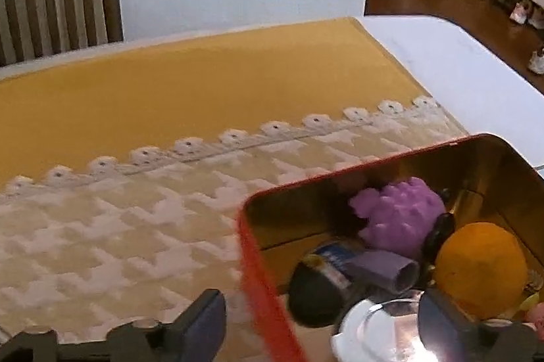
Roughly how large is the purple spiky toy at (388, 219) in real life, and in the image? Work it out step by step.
Actual span ≈ 4.9 cm
Endpoints: (373, 248), (413, 177)
Apparent span = √((413 − 373)² + (248 − 177)²) = 81 px
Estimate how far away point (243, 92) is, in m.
0.418
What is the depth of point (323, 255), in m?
0.276
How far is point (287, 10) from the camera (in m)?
1.256
